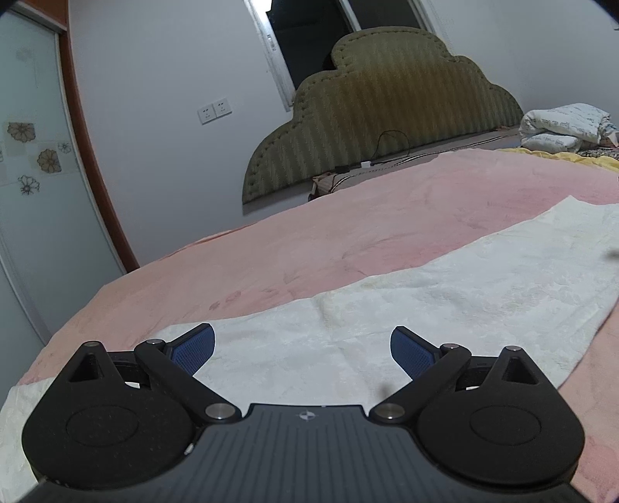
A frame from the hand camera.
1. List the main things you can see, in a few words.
gripper, white cloth, pink bed cover, headboard, wall sockets, cables, folded bedding, sliding door
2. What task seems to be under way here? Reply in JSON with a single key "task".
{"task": "handling a white cloth laid out on a bed"}
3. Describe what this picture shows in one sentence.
A black gripper with two blue-padded fingers is open in front of a bed with a pink cover and a white cloth spread across it, with a scalloped, striped headboard behind.
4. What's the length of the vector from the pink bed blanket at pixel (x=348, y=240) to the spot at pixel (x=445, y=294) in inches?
9 in.
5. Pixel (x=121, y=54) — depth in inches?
41 in.
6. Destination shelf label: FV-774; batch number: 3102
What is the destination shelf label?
FV-774
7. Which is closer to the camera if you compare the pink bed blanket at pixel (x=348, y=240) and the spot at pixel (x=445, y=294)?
The spot at pixel (x=445, y=294).
